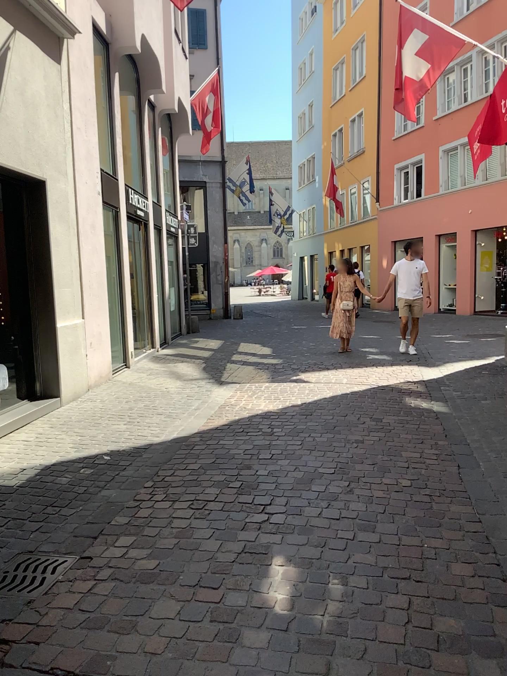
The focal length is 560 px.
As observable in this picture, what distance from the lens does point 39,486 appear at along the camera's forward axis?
12.2ft

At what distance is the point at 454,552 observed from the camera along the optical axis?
274cm

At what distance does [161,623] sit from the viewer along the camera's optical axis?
2.21 meters

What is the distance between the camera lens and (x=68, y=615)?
7.57ft

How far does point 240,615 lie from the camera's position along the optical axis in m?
2.24

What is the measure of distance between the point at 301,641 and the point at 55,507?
6.32ft

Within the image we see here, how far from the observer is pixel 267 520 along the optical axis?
3.10m

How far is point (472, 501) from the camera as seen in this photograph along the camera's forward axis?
131 inches

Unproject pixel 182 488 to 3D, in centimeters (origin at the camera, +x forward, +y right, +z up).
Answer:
(362, -47, -98)

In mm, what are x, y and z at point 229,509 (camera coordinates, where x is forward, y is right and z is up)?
(3266, -144, -1006)

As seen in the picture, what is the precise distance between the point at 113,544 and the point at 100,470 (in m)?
1.18

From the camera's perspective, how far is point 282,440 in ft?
14.9

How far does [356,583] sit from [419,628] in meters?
0.36

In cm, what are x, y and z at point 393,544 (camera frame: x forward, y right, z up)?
(281, 69, -104)

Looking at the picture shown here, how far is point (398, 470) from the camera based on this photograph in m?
3.84
